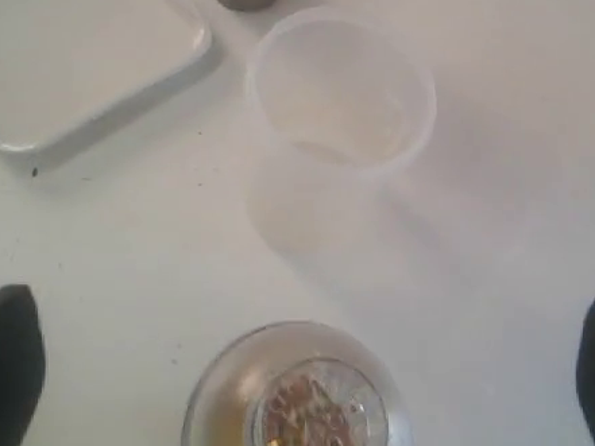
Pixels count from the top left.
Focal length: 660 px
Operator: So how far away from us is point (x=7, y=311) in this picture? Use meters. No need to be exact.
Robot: 0.11 meters
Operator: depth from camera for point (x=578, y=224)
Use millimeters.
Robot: 479 millimeters
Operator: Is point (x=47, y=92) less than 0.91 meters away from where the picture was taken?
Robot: yep
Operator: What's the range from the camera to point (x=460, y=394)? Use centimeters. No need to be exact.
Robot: 42 centimeters
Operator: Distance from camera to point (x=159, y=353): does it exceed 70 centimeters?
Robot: nope
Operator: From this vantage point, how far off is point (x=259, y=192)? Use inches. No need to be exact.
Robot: 18 inches
